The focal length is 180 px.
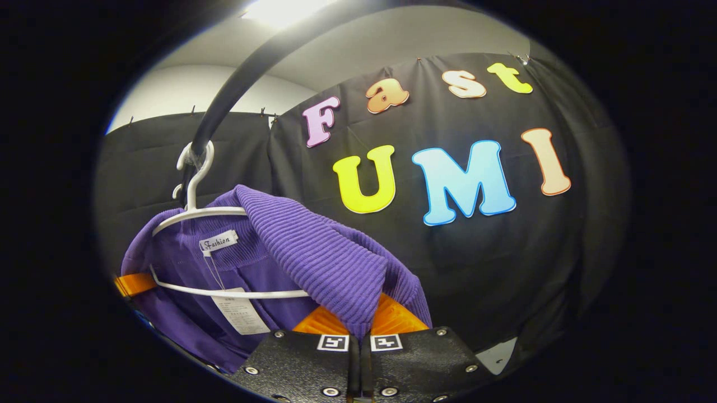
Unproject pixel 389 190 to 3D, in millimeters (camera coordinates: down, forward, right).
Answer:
(-67, 684, 112)

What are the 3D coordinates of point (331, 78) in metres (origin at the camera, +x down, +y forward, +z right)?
(-1.917, 1.794, -0.379)

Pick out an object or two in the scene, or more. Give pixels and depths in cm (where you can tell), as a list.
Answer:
- paper swing tag (241, 310)
- white woven neck label (219, 242): 13.0 cm

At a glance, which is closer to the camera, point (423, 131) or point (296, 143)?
point (423, 131)

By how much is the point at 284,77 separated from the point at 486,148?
239.4 centimetres

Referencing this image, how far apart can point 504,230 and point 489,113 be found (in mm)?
499

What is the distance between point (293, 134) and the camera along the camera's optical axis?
101.9 cm

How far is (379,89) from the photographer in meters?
0.71

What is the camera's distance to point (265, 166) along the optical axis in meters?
1.12

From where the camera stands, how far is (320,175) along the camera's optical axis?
2.889 ft

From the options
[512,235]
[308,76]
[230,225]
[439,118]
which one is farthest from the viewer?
[308,76]

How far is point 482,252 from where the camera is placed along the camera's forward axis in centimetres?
50.0

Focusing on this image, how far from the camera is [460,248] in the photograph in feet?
1.77

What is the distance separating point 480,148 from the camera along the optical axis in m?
0.50

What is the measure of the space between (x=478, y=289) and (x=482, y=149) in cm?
58.2

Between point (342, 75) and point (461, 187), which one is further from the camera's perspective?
point (342, 75)

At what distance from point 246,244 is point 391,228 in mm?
582

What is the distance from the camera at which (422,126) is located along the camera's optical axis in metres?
0.61
